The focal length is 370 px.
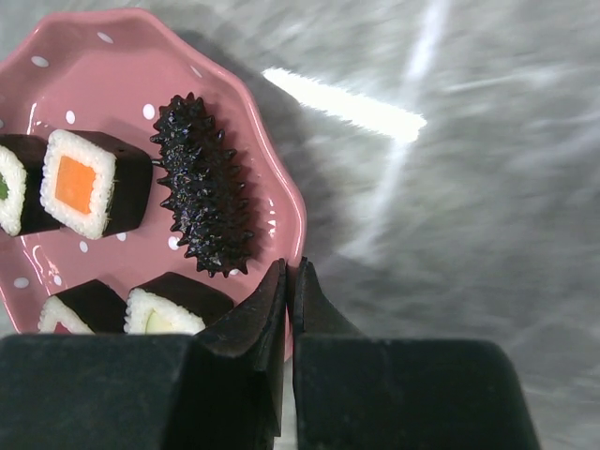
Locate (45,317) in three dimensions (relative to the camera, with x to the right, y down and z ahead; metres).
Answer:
(-0.124, 0.045, 0.173)

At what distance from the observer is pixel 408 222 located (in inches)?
5.57

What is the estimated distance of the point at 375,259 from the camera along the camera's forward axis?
14.9 centimetres

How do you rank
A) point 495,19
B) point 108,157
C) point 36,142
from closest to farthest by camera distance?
point 495,19, point 108,157, point 36,142

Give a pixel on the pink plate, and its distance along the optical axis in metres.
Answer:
(112, 56), 0.157 metres

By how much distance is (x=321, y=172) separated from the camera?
0.149 m

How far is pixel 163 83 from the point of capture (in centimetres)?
15.0

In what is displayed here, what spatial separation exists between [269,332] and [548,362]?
115 mm

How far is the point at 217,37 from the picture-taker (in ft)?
0.501

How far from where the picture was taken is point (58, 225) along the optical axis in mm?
182

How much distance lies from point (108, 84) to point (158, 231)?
6.8 cm

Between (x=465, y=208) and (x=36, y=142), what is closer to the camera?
(x=465, y=208)

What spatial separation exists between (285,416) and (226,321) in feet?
0.095

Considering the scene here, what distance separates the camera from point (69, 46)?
0.518ft

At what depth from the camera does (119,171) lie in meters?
0.146

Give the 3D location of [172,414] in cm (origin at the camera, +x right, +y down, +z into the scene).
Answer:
(-1.2, 1.7, 3.2)

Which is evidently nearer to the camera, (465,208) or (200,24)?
(465,208)
